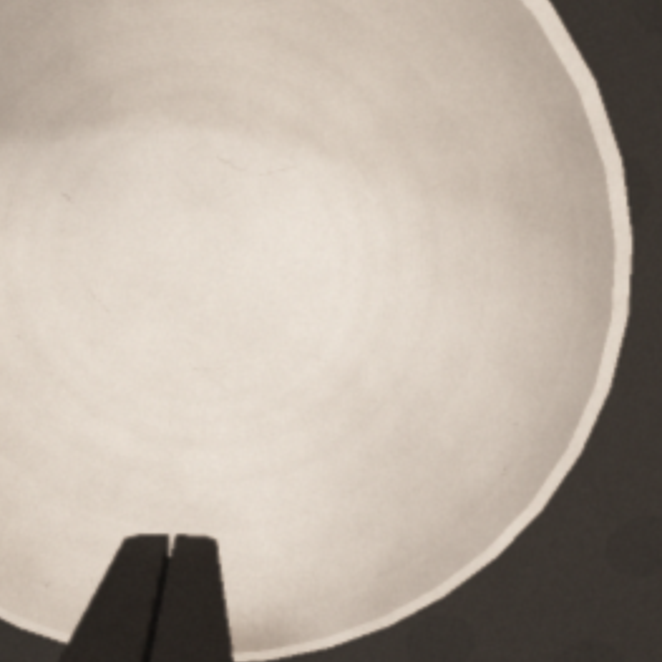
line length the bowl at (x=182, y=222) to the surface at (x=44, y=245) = 3.8 centimetres.
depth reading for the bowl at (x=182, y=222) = 16.1 centimetres.
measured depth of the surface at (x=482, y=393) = 16.2 centimetres.
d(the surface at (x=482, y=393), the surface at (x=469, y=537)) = 3.4 centimetres.
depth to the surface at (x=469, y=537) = 15.7 centimetres.
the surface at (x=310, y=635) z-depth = 16.1 centimetres.
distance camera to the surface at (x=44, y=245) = 16.0 centimetres.
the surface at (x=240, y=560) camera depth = 17.5 centimetres.
